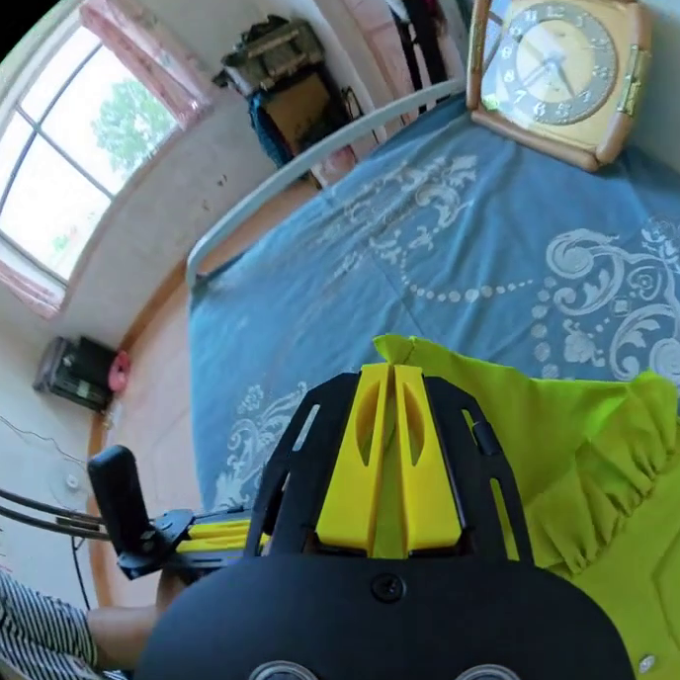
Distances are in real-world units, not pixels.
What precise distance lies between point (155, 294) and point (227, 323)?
10.719 feet

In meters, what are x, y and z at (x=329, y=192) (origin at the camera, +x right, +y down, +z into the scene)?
(-0.043, -0.442, 0.790)

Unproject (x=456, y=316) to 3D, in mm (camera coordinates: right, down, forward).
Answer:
(175, -39, 400)

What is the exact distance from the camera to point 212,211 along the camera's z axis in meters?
2.852

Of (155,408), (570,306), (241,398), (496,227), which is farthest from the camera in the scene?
(155,408)

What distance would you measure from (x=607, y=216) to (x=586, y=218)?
4.2cm

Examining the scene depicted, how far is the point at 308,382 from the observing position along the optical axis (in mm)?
503

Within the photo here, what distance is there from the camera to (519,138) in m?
0.487

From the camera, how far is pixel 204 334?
32.09 inches

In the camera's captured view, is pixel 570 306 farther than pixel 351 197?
No

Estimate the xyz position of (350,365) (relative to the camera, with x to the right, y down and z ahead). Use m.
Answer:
(0.017, 0.042, 0.468)

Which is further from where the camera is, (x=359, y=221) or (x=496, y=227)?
(x=359, y=221)

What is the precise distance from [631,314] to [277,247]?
2.715ft

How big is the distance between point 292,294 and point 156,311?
143.34 inches

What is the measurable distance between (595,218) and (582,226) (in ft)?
0.118

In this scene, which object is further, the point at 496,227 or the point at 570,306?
the point at 496,227

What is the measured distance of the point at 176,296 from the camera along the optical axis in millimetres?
3335

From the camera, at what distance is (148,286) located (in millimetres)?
3154

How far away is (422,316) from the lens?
1.424ft

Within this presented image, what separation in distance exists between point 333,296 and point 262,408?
0.266m

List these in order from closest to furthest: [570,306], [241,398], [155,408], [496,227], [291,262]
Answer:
[570,306] < [496,227] < [241,398] < [291,262] < [155,408]

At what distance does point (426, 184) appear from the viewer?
58.5 centimetres

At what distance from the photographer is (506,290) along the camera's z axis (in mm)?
371
